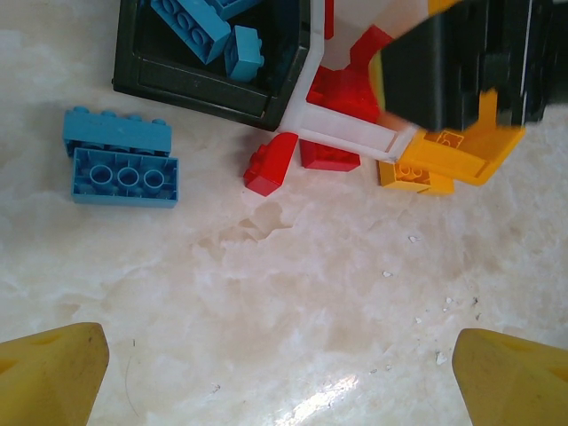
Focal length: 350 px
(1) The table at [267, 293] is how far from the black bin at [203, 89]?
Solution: Roughly 0.158 m
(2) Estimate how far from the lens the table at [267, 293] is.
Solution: Roughly 0.272 m
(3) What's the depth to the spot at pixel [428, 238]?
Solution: Roughly 0.358 m
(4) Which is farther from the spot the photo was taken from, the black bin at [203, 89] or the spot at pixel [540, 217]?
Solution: The spot at pixel [540, 217]
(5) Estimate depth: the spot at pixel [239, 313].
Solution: Roughly 0.259 m
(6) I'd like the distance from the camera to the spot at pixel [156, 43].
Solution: Roughly 0.275 m
